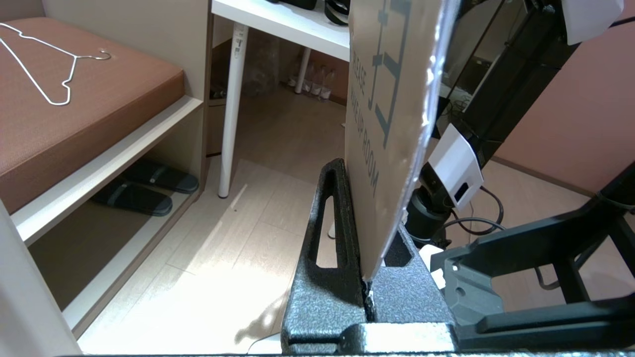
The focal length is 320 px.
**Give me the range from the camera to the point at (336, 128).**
188.0 cm

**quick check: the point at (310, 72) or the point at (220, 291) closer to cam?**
the point at (220, 291)

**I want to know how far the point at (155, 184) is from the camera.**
110.6 cm

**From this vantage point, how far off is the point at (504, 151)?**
215.9 cm

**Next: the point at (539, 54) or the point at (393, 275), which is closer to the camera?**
the point at (393, 275)

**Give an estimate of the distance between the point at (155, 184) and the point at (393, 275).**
117.6 cm

